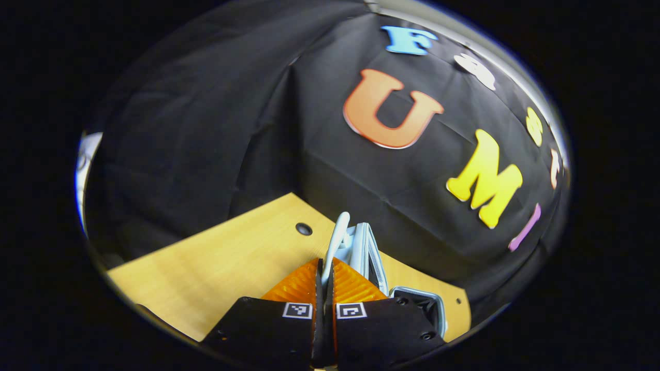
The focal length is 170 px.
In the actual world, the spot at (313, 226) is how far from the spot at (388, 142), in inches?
Close to 14.0 in.
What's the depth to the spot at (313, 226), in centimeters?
I'd say 44.6 cm.
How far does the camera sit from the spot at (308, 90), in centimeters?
45.8 cm.
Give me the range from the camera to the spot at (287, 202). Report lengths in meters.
The depth is 0.487 m.
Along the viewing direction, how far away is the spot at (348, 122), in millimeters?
Estimated at 476 mm.
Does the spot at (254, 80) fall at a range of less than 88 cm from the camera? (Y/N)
Y.
